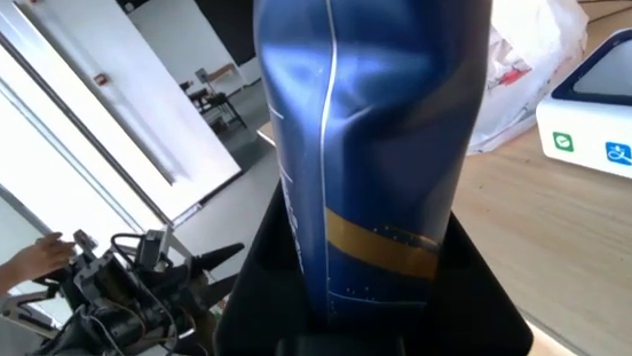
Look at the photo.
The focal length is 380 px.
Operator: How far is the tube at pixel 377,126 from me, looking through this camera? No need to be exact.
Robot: 5 cm, roughly.
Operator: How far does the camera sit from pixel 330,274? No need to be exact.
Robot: The depth is 6 cm.
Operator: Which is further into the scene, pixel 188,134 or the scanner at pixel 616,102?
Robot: The more distant is pixel 188,134.
